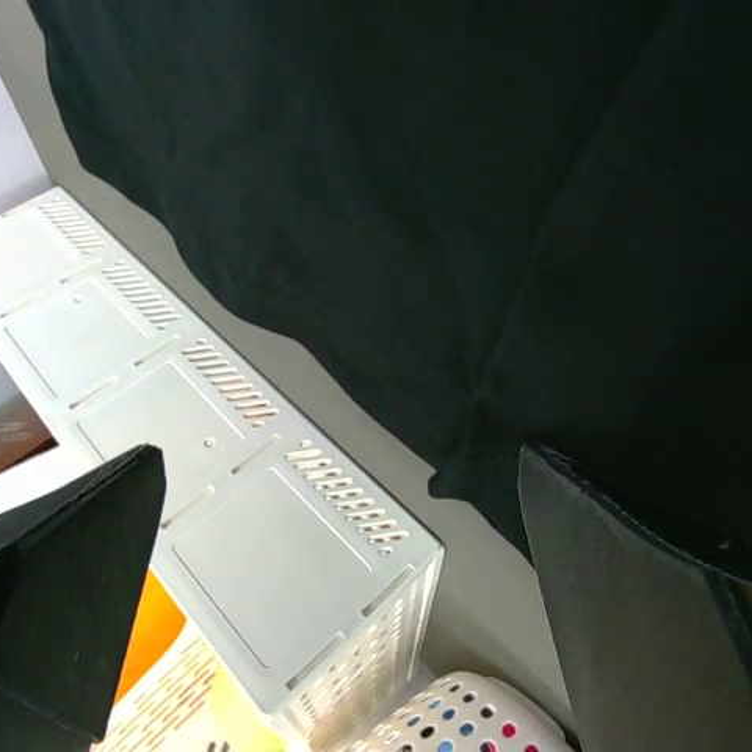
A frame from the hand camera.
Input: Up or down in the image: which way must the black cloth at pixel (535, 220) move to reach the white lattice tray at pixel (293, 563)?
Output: down
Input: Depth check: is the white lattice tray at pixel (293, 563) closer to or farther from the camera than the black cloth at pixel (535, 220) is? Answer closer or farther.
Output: farther
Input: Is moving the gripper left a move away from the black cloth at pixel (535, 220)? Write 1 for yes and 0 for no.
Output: 1
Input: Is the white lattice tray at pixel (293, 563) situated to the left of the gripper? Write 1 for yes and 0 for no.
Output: 1
